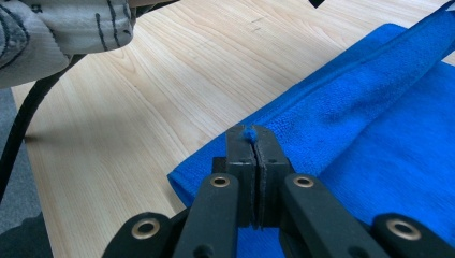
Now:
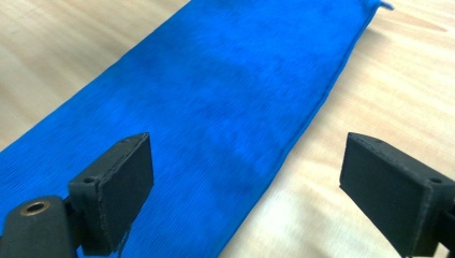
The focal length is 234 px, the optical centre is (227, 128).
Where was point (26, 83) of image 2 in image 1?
[215, 98]
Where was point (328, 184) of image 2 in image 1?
out of view
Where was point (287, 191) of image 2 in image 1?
out of view
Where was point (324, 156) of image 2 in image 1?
out of view
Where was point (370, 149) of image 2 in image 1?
on the gripper
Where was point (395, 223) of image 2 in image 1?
on the gripper
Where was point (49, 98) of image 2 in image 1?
[239, 113]
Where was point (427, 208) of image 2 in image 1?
on the gripper
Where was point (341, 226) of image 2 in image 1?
out of view
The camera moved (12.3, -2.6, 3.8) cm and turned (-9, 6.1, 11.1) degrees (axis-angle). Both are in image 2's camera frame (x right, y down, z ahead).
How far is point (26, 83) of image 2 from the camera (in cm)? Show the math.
Match in image 1: (215, 98)
Lens distortion: small
Without the rotation = (215, 98) rotated by (9, -6.1, -11.1) degrees = (180, 65)
Disparity in x = 180 - 26 = 154 px
Pixels from centre = 180 - 227 = -47 px
Depth = (focal length * move right - pixels from centre * move ahead) / disparity = (234 * 12.3 - (-47) * 3.8) / 154 = (2878.2 - (-178.6)) / 154 = 3056.8 / 154 = 19.8 cm
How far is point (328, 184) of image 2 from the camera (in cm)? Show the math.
Match in image 1: out of view, so can't triangulate
Depth by eye ≈ 13.2 cm
